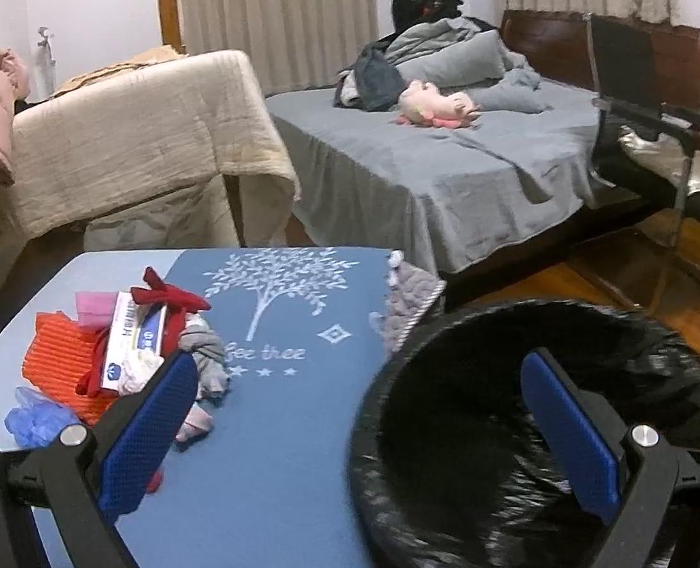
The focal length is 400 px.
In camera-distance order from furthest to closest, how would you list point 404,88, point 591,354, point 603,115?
point 404,88
point 603,115
point 591,354

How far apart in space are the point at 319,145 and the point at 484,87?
0.80 meters

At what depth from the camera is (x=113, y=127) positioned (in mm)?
665

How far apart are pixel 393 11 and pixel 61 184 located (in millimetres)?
2885

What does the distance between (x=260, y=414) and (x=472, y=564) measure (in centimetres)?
22.6

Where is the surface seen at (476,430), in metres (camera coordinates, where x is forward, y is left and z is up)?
(0.404, -0.140, -0.167)

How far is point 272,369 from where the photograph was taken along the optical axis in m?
0.39

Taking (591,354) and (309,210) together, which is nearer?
(591,354)

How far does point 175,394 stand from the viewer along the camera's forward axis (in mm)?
102

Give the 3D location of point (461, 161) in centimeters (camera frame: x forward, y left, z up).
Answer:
(98.5, -29.8, 32.5)

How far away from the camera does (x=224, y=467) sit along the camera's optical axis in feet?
0.97

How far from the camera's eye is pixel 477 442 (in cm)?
40.0

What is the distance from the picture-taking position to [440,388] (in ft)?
1.26

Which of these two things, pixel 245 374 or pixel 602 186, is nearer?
pixel 245 374

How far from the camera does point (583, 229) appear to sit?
4.265 feet

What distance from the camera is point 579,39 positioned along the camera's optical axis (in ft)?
6.34

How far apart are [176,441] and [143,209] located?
2.11m

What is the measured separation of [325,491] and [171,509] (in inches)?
5.10

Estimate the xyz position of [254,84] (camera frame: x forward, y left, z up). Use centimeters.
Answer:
(73.6, 20.6, 41.6)

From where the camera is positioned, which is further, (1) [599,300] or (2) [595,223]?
(2) [595,223]

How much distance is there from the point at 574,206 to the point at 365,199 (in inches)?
28.58

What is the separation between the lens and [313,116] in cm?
161.2

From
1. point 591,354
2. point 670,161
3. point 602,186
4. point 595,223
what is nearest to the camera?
point 591,354
